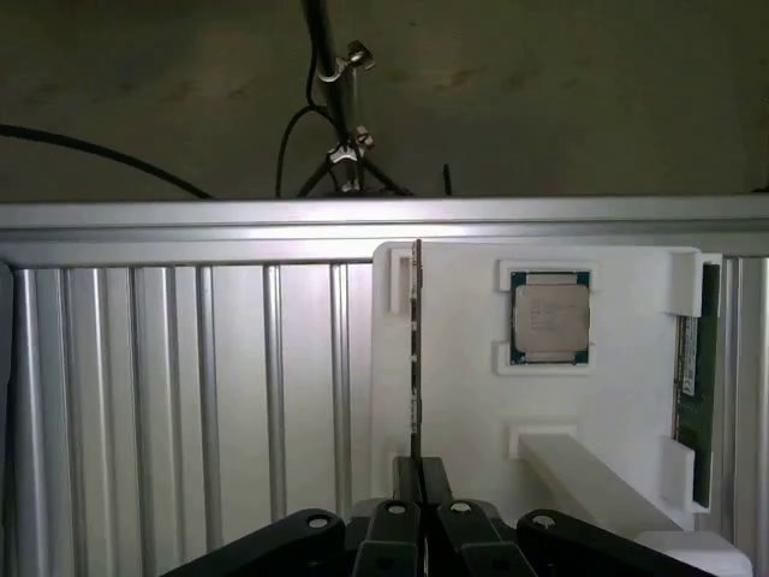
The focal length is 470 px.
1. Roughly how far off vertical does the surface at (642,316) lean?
89°
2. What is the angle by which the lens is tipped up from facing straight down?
3°
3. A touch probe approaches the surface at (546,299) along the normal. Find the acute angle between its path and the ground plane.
88°
